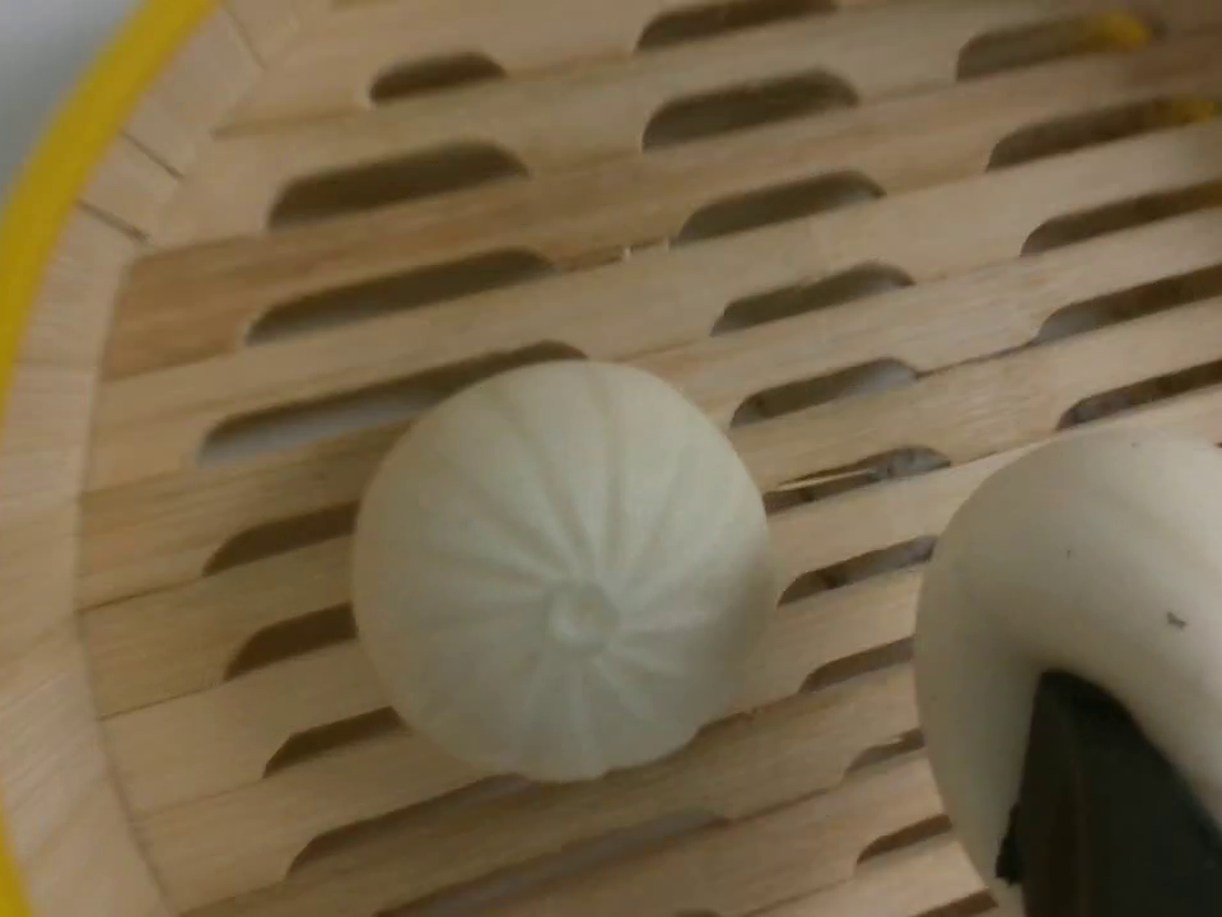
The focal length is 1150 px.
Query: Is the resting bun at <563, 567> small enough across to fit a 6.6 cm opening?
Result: yes
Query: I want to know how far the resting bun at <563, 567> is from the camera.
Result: 12.5 cm
